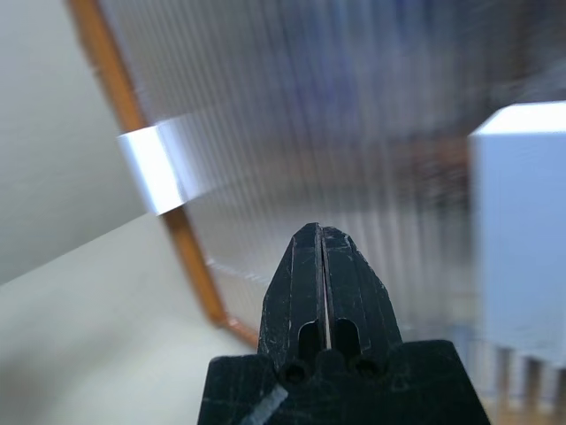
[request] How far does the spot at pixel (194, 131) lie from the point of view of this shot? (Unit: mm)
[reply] The camera is 190 mm from the spot at pixel (194, 131).
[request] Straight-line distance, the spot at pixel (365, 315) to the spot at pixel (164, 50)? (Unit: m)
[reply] That's roughly 0.162 m.
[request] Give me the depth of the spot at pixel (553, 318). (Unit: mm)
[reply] 88 mm or so.
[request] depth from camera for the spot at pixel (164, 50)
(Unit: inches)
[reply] Its depth is about 6.8 in.
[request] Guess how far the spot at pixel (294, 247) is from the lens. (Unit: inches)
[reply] The camera is 3.8 in from the spot at pixel (294, 247).
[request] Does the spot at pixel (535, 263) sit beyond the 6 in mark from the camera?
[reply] no
